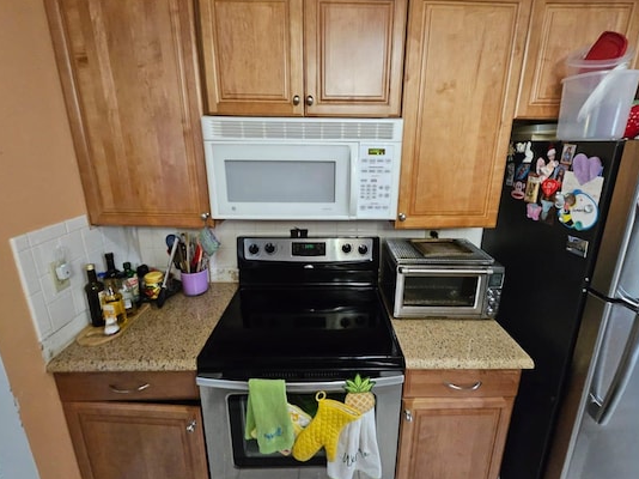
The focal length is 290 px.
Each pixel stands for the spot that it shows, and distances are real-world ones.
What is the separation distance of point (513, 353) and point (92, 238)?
180cm

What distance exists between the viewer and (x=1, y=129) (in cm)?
96

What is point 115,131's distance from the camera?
47.4 inches

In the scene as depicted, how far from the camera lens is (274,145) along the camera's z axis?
117cm

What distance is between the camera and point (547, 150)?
1.04 m

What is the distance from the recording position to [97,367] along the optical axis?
1.11 meters

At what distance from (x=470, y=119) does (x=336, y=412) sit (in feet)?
4.09

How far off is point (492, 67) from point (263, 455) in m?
1.80

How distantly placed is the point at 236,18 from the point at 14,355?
1358 mm

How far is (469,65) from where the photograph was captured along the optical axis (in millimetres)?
1064

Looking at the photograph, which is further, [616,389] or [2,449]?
[2,449]

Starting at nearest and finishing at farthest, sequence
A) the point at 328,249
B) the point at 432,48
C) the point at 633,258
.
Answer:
the point at 633,258, the point at 432,48, the point at 328,249

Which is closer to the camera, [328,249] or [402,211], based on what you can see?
[402,211]

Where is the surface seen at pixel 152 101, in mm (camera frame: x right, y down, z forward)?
(-649, -548, 1158)

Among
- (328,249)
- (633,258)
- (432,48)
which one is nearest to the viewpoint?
(633,258)

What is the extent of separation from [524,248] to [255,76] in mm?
1325

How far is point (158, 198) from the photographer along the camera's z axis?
1297mm

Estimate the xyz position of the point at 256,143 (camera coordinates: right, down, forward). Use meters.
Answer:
(-0.25, -0.39, 1.17)

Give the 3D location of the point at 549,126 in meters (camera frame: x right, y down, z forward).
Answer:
(0.95, -0.47, 1.11)

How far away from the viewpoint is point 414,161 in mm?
1197

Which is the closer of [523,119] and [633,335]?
[633,335]

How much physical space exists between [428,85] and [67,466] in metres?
2.03

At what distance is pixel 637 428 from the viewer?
0.98 metres
